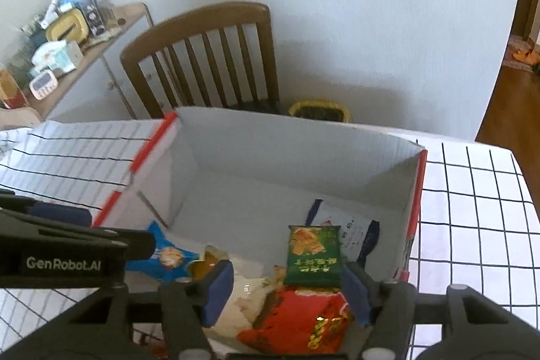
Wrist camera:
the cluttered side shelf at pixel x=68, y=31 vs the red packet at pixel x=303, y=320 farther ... cluttered side shelf
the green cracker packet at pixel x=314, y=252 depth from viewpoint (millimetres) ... 271
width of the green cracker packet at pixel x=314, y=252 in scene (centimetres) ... 5
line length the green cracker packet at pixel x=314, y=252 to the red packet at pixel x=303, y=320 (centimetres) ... 6
